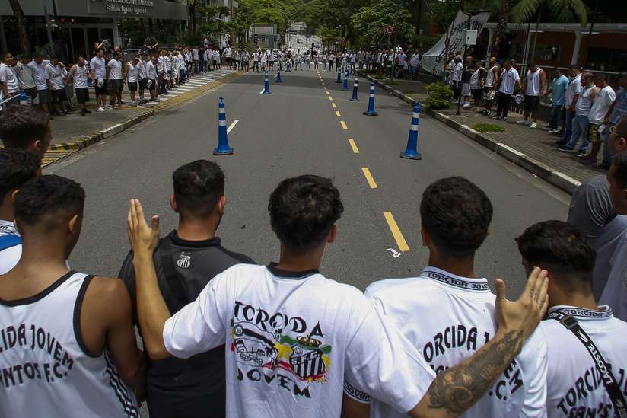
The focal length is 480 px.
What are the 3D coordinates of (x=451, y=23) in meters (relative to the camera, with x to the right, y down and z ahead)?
(6.88, -9.21, 23.65)

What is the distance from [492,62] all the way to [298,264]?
17.5 m

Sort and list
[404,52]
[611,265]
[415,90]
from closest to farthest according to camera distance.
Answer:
[611,265], [415,90], [404,52]

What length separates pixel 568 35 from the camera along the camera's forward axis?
22016mm

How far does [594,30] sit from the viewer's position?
19.4 m

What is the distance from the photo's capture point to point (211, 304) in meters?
1.80

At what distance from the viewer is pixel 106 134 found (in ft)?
42.0

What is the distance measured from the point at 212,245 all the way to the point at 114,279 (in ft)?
1.47

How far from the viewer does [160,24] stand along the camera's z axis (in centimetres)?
3948

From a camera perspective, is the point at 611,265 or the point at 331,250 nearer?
the point at 611,265

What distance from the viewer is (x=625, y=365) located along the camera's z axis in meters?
1.80

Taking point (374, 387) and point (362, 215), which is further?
point (362, 215)

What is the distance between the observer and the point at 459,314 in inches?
69.1

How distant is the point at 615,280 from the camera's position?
259 cm

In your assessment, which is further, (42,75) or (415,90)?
(415,90)

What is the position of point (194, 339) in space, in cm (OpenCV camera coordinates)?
(-45, 49, 183)

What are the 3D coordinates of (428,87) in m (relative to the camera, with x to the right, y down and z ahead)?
(4.71, -4.94, 19.44)

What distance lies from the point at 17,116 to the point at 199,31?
39170 millimetres

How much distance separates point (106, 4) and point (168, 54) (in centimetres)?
728

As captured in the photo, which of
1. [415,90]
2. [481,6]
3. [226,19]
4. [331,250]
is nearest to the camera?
[331,250]

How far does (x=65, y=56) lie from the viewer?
25199 mm

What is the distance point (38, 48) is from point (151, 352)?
913 inches

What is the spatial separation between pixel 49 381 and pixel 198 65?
33594 millimetres
